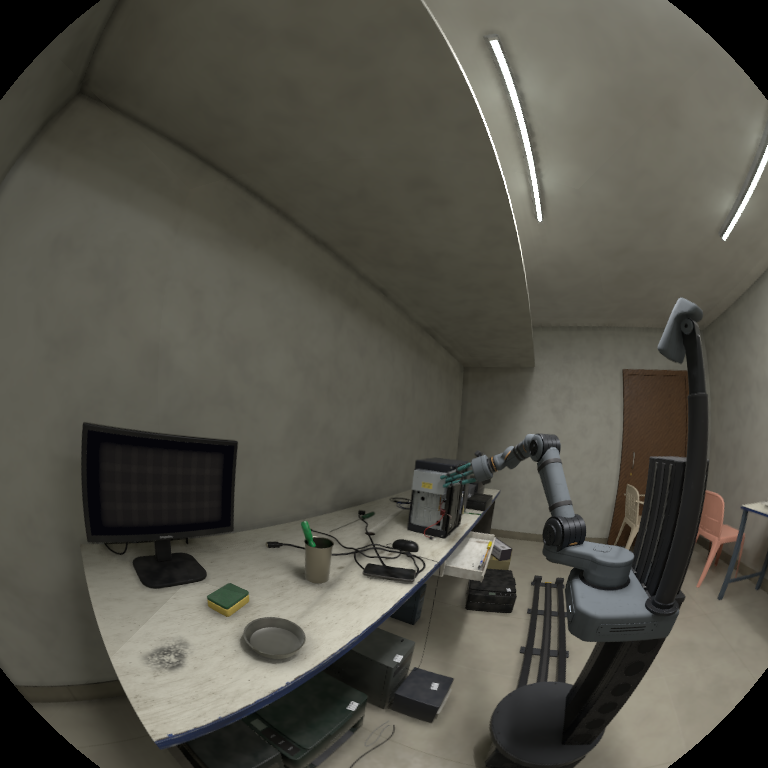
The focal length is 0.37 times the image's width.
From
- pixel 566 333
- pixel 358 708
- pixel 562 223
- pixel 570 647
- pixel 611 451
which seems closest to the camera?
pixel 358 708

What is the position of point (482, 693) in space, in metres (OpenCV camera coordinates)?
(0.452, 1.419, 0.704)

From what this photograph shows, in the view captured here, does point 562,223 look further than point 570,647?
Yes

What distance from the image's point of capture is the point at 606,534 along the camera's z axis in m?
2.317

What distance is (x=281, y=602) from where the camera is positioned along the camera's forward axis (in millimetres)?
539

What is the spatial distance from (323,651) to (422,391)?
2.185 m

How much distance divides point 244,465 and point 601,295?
3.155 meters

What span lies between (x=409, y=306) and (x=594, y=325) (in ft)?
8.313

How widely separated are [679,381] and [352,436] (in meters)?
3.741

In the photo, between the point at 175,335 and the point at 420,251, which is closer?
the point at 175,335

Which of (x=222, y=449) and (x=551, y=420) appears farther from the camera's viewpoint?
(x=551, y=420)

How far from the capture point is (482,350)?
112.17 inches

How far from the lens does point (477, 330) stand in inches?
91.39

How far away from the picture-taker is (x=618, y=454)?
2.464 metres

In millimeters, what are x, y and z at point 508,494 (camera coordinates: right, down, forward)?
(1494, 1326, 3058)

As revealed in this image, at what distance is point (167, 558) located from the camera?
0.529 metres

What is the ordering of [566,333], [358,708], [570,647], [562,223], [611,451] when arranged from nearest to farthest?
[358,708] < [570,647] < [562,223] < [611,451] < [566,333]

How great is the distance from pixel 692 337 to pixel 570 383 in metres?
3.020

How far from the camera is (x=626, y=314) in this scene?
7.710ft

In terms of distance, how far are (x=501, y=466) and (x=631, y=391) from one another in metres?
2.825

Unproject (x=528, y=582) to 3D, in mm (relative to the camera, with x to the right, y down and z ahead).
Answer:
(1216, 1671, 1803)

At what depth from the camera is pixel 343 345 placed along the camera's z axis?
1536 millimetres

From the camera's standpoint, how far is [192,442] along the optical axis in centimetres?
62.0
